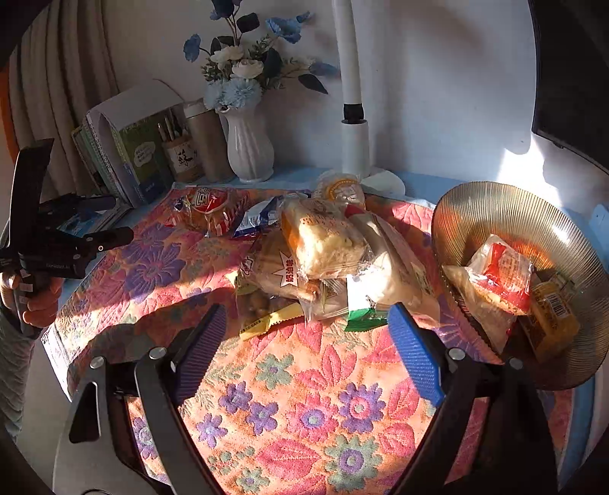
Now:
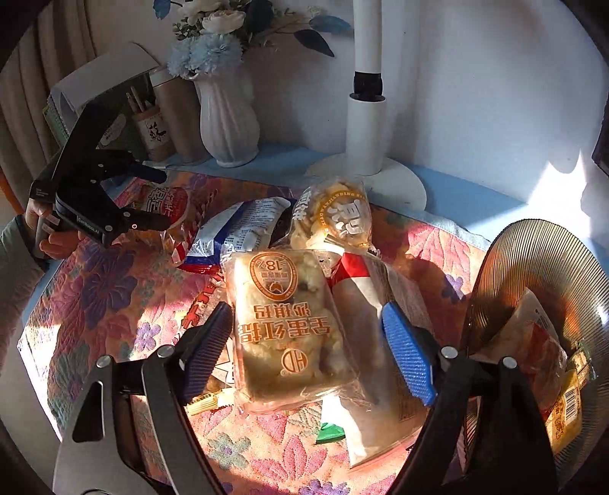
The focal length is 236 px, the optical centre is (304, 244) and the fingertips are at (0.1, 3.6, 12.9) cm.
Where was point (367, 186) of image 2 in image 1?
[359, 180]
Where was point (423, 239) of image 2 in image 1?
[403, 211]
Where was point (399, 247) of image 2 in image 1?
[386, 216]
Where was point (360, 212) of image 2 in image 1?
[356, 191]
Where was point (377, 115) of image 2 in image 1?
[362, 133]
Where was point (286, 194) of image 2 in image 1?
[303, 192]
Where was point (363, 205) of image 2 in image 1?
[357, 187]
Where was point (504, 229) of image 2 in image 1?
[454, 188]
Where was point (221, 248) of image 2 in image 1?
[265, 221]
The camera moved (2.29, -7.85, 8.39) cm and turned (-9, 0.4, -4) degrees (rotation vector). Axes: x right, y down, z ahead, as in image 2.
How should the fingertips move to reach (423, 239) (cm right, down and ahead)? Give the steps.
Same point in image 1: (403, 211)
Lens distortion: small
Without the rotation = (403, 211) rotated by (9, -0.4, 4) degrees = (408, 179)
Shift in y = 179 - 239 = -60 px
Pixels from centre = 179 - 244 = -65 px
Depth = (focal length * move down - pixels from centre * move ahead) / shift = (236 * (-7.85) - (-65) * 8.39) / (-60) = (-1852.6 - (-545.35)) / (-60) = -1307.25 / (-60) = 21.8 cm
Right of the camera: about 12.1 cm
Down from the camera: about -0.5 cm
Offset = (right, down, depth) - fingertips = (12.1, -0.5, 21.8) - (0.1, 3.6, 12.9) = (12.0, -4.1, 8.9) cm
If I closed now, would that point be between the fingertips? no
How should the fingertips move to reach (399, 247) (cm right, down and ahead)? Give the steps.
Same point in image 1: (386, 216)
Lens distortion: small
Without the rotation = (386, 216) rotated by (9, -0.4, 4) degrees = (390, 184)
Shift in y = 184 - 247 = -63 px
Pixels from centre = 184 - 244 = -60 px
Depth = (focal length * move down - pixels from centre * move ahead) / shift = (236 * (-7.85) - (-60) * 8.39) / (-63) = (-1852.6 - (-503.4)) / (-63) = -1349.2 / (-63) = 21.4 cm
Right of the camera: about 9.1 cm
Down from the camera: about 0.3 cm
Offset = (right, down, depth) - fingertips = (9.1, 0.3, 21.4) - (0.1, 3.6, 12.9) = (9.0, -3.3, 8.5) cm
If I closed now, would that point be between the fingertips? no
